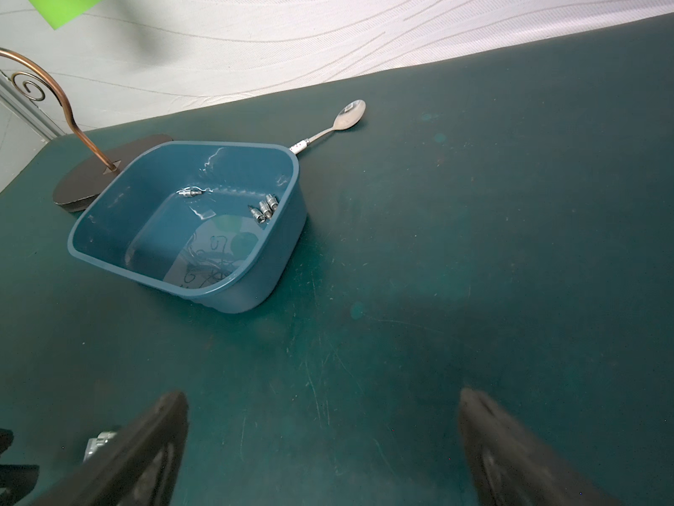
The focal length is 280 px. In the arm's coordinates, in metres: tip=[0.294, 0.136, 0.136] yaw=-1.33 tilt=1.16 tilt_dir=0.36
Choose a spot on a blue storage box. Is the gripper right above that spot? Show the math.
Blue storage box: pixel (192, 246)
Where the gripper would land: (361, 454)
Gap right in the picture: about -0.182 m
Gap up in the picture: about 0.194 m
Picture right, in the arm's axes = (cos(yaw), sin(yaw)) = (cos(-1.33), sin(-1.33)) = (0.238, -0.971)
Picture up, in the arm's axes = (-sin(yaw), cos(yaw)) = (0.971, 0.238)
Move = gap right * picture right + gap up * picture up = -0.182 * (0.238, -0.971) + 0.194 * (0.971, 0.238) = (0.145, 0.223) m
Goal = tip + move = (0.294, 0.136) + (0.145, 0.223) = (0.439, 0.359) m
Distance to move = sqrt(0.145^2 + 0.223^2) = 0.266 m
Lined up (within 0.02 m)? 0.266 >= 0.02, so no
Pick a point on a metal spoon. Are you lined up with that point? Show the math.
Metal spoon: pixel (352, 111)
Where the gripper would land: (361, 454)
Gap right in the picture: about 0.026 m (as if seen from straight overhead; perspective puts the point's pixel left of the landing spot)
Gap up in the picture: about 0.369 m
Picture right, in the arm's axes = (cos(yaw), sin(yaw)) = (cos(-1.33), sin(-1.33)) = (0.238, -0.971)
Picture up, in the arm's axes = (-sin(yaw), cos(yaw)) = (0.971, 0.238)
Move = gap right * picture right + gap up * picture up = 0.026 * (0.238, -0.971) + 0.369 * (0.971, 0.238) = (0.364, 0.063) m
Goal = tip + move = (0.294, 0.136) + (0.364, 0.063) = (0.658, 0.199) m
Distance to move = sqrt(0.364^2 + 0.063^2) = 0.369 m
Lined up (within 0.02 m)? 0.369 >= 0.02, so no
